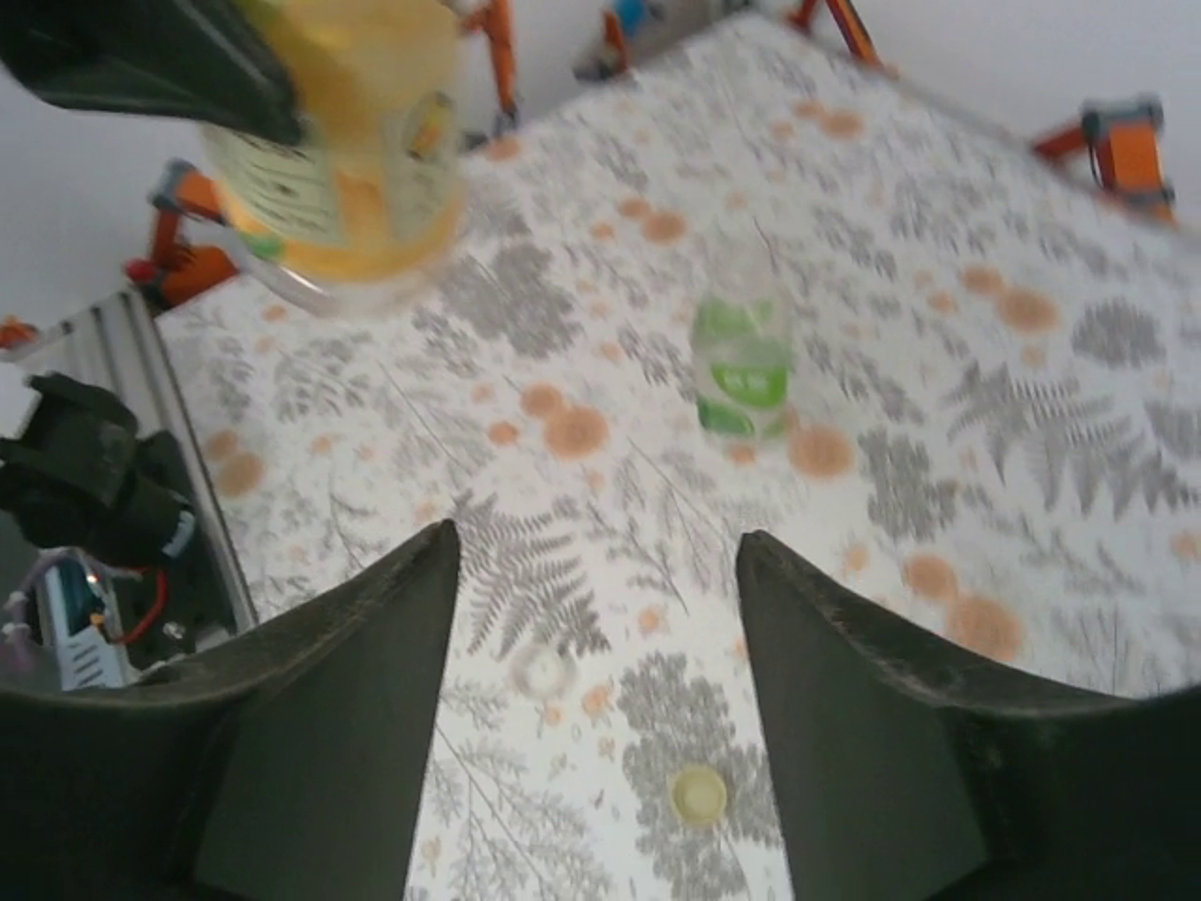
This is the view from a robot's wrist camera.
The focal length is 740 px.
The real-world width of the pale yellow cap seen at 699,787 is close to 3 cm.
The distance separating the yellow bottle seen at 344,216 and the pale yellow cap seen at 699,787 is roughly 35 cm.
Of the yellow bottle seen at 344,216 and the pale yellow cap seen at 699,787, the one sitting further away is the pale yellow cap.
